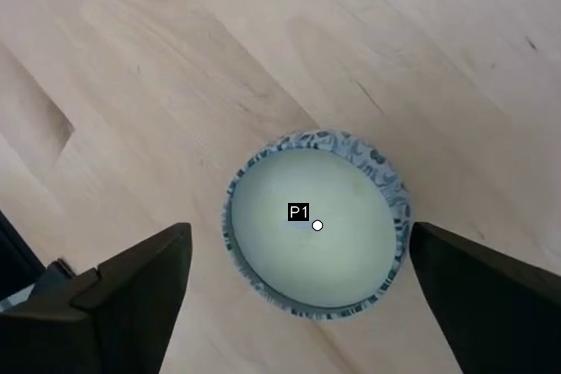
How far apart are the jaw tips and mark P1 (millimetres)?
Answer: 11 mm
